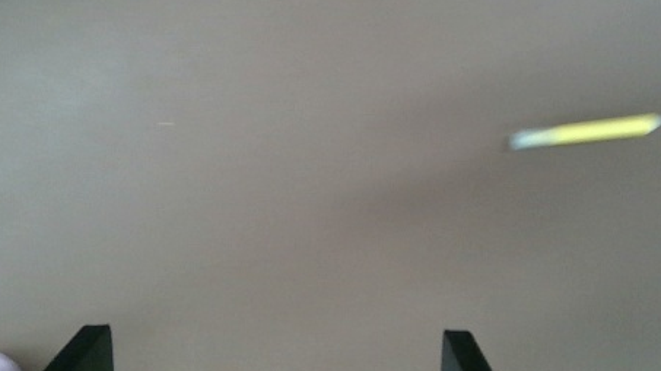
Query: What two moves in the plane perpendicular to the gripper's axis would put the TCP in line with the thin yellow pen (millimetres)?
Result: right: 264 and up: 19
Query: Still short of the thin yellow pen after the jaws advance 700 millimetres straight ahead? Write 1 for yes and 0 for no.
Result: 0
